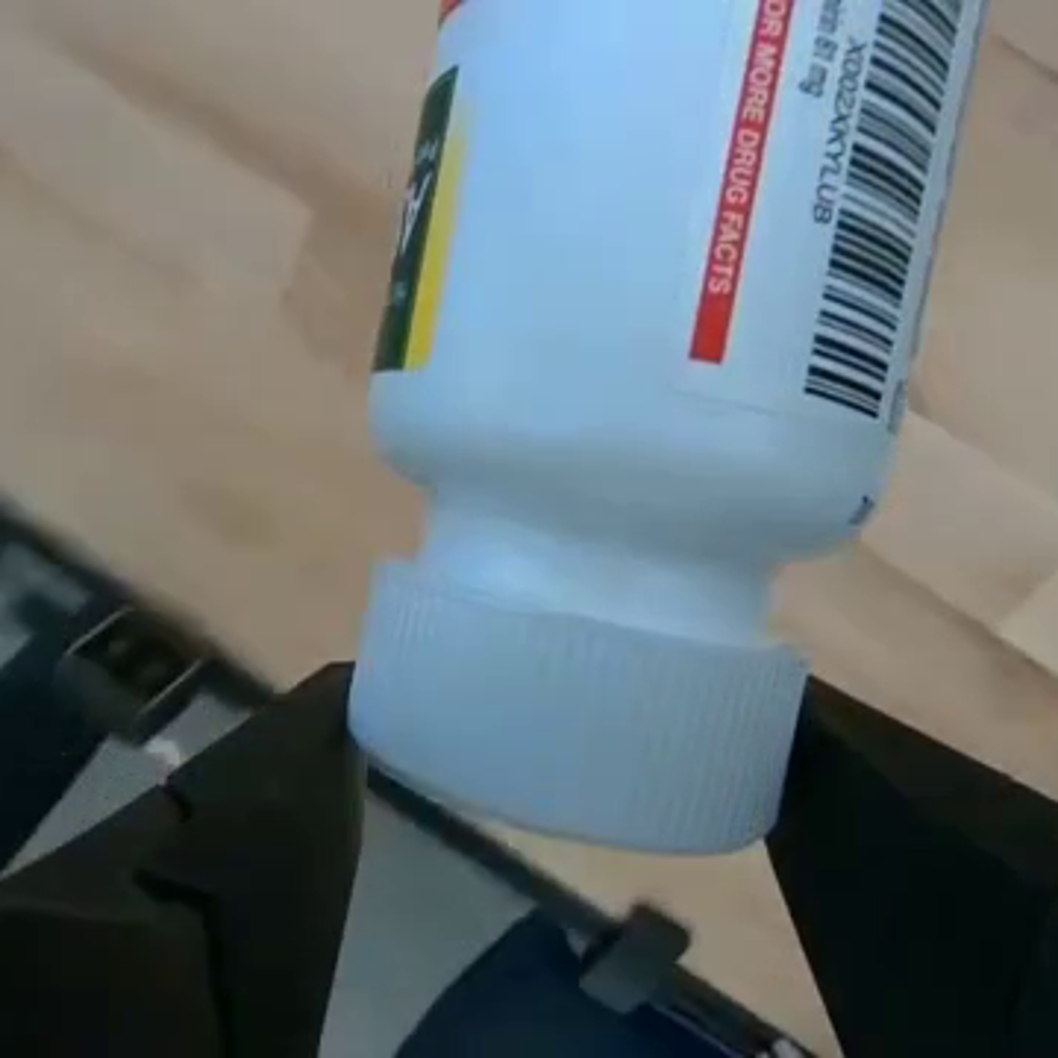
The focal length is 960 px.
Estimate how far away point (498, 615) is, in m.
0.08
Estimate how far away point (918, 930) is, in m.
0.07
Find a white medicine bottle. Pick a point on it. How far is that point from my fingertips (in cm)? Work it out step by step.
Where the fingertips would meet: pixel (569, 696), depth ~ 10.9 cm
White medicine bottle: pixel (677, 265), depth ~ 7.9 cm
Ahead = object depth - fingertip depth = 7.9 - 10.9 = -3.0 cm
Right of the fingertips ~ 0.6 cm
Down from the fingertips ~ -4.1 cm
Distance = sqrt(ahead**2 + right**2 + down**2) = sqrt((-3.0)**2 + 0.6**2 + (-4.1)**2) = 5.1 cm
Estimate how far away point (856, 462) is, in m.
0.09
